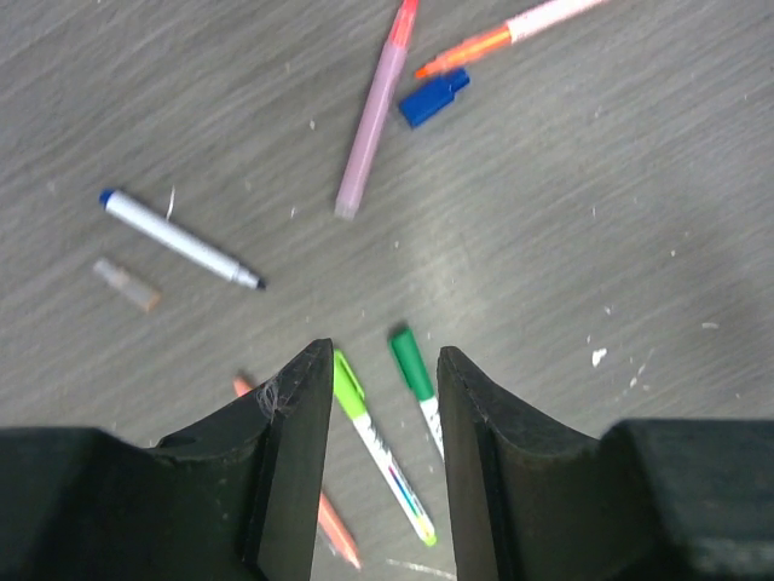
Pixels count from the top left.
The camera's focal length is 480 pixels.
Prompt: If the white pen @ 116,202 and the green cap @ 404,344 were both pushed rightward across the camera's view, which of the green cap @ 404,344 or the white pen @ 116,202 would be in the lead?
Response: the green cap

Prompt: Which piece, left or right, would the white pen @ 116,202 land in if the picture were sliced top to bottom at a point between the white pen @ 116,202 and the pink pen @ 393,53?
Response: left

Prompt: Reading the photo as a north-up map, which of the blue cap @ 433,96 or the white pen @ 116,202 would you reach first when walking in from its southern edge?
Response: the white pen

